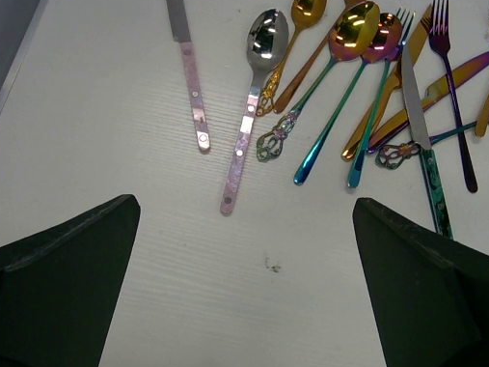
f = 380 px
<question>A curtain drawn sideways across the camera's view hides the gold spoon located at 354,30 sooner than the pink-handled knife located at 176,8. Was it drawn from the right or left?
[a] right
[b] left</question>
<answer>a</answer>
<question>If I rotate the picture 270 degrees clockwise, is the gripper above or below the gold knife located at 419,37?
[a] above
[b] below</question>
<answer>b</answer>
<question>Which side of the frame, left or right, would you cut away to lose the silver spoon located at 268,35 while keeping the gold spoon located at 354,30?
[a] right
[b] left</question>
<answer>b</answer>
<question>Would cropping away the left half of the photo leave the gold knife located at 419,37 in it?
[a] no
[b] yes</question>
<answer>b</answer>
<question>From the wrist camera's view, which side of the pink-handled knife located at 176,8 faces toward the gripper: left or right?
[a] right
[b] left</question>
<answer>a</answer>
